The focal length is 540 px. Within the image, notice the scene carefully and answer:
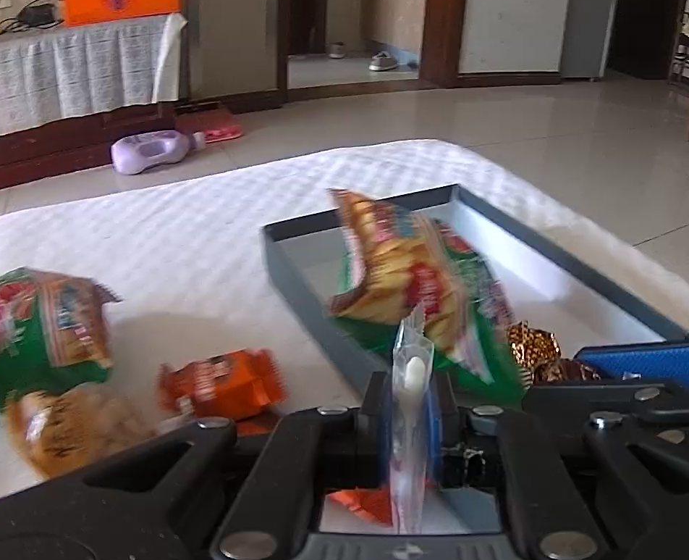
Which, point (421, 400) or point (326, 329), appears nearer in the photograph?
point (421, 400)

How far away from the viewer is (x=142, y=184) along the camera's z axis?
1693mm

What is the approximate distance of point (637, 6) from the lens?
381.6 cm

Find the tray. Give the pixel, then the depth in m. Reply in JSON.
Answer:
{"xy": [556, 253], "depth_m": 0.362}

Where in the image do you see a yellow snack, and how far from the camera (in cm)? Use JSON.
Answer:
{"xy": [72, 430], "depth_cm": 22.5}

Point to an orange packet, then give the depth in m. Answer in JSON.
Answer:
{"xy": [223, 383], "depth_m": 0.271}

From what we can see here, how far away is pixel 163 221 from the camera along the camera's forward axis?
476 mm

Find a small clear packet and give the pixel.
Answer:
(411, 375)

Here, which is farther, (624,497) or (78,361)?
(78,361)

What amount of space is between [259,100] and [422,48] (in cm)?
114.0

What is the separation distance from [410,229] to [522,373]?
0.323ft

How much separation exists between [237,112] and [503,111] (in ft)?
4.37

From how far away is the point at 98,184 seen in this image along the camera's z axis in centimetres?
170.0

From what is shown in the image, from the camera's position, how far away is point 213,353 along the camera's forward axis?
13.18 inches

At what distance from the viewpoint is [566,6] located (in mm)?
2943

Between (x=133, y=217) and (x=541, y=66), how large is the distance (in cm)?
327.0

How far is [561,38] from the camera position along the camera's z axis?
10.065ft

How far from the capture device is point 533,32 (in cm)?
294.1

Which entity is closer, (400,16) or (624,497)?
(624,497)

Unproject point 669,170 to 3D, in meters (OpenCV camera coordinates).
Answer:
(1.415, -0.476, 2.037)

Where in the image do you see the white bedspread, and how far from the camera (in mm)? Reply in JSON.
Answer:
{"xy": [121, 237], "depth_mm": 453}

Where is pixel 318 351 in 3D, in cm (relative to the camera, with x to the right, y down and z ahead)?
(-1.7, 4.5, 33.7)
